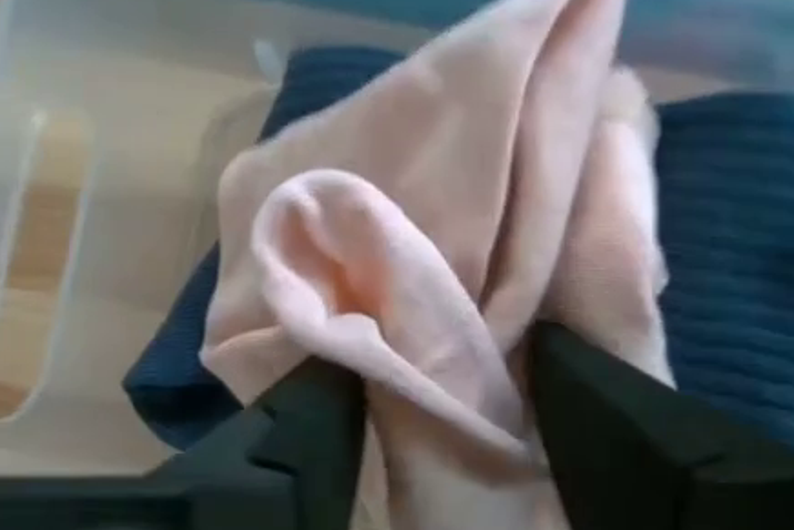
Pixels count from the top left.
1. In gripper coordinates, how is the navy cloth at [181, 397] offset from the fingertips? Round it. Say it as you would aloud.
six centimetres to the left / two centimetres down / two centimetres forward
